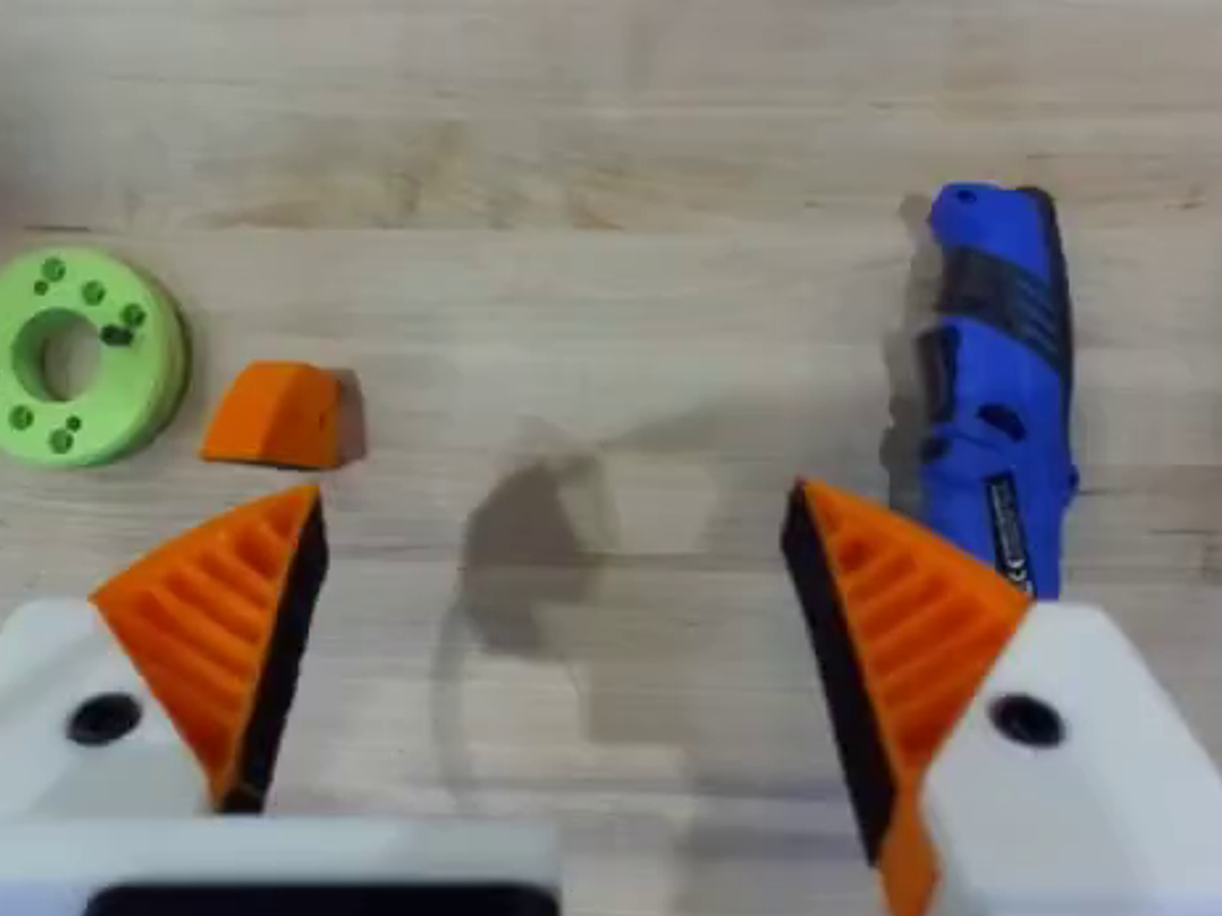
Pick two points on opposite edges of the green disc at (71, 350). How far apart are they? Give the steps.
Real span ≈ 8.6 cm
Edges: (71, 249), (71, 465)
Span in the image = 465 − 249 = 216 px
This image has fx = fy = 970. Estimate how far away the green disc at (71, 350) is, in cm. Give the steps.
Depth = focal length × real span ÷ span in the image = 970 × 8.6 ÷ 216 = 38.6 cm
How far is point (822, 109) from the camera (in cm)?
39.1
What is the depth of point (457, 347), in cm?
39.5
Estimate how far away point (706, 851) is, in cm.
38.0
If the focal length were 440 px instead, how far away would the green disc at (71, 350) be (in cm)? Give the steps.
Depth = focal length × real span ÷ span in the image = 440 × 8.6 ÷ 216 = 17.5 cm
